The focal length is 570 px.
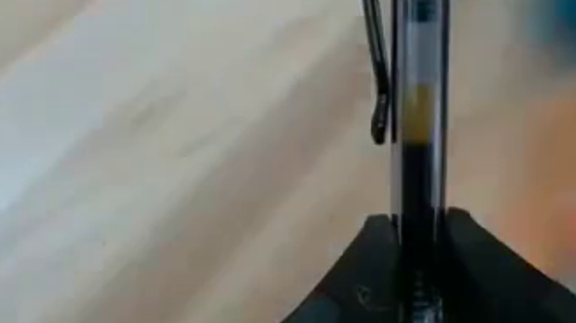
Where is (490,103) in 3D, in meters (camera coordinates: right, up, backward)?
(0.109, 0.031, -0.295)

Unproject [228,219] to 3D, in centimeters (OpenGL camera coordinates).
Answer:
(-2.5, -2.5, -25.5)

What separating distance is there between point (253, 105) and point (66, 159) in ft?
0.263

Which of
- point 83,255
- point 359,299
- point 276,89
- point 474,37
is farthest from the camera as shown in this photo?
point 474,37

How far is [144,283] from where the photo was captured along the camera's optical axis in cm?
24.4

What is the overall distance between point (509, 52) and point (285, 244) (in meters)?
0.163

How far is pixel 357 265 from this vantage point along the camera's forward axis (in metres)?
0.082

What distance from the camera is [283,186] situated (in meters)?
0.263

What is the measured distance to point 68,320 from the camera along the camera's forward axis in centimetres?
23.6

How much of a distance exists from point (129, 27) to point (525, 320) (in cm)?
22.8

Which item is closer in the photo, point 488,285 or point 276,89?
point 488,285

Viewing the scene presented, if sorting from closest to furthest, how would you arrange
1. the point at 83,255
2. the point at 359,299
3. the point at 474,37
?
1. the point at 359,299
2. the point at 83,255
3. the point at 474,37

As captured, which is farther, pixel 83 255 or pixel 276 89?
pixel 276 89

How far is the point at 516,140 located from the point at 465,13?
0.245ft

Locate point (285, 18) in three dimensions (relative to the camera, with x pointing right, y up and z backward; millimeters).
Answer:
(-1, 68, -274)

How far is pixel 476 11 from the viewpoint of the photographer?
0.301m

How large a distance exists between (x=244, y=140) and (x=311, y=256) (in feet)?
0.199

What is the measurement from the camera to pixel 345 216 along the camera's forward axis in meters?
0.268

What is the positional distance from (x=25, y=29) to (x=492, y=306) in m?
0.232

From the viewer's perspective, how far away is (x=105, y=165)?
0.246m

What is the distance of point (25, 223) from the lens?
9.32 inches

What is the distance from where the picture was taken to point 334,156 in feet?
0.887

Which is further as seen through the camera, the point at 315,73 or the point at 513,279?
the point at 315,73
